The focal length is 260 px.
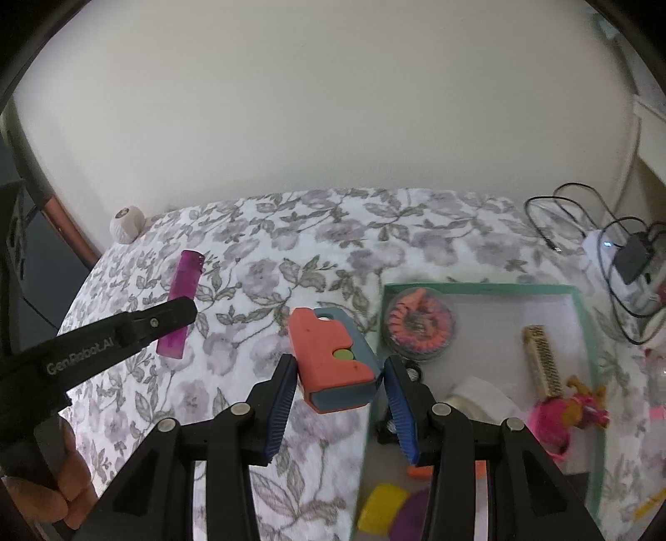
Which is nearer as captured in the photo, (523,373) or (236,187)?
(523,373)

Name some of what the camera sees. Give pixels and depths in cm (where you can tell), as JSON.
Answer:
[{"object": "pink toy", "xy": [562, 416]}, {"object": "green-rimmed box", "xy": [587, 333]}, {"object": "round orange case", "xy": [421, 325], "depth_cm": 22.6}, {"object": "charger", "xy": [624, 254]}]

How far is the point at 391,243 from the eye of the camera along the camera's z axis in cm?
32.4

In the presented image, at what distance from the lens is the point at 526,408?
174mm

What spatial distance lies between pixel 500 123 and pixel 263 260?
441 millimetres

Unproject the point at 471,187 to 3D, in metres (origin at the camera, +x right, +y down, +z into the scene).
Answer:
(0.230, -0.182, 0.370)

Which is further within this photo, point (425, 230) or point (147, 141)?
point (147, 141)

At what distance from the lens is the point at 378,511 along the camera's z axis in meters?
0.12

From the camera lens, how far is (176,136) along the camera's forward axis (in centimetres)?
42.5

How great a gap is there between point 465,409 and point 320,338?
12.7 cm

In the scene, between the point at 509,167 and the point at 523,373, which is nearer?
the point at 523,373

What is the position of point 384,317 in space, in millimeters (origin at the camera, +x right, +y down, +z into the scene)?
(44, 23, 235)

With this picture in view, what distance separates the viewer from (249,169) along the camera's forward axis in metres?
0.47

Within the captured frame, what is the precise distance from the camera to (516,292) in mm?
228

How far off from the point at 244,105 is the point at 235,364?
44.3cm

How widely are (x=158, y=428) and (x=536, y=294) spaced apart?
32.8cm

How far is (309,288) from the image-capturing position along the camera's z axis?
12.27 inches

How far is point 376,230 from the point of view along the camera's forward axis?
0.35 m
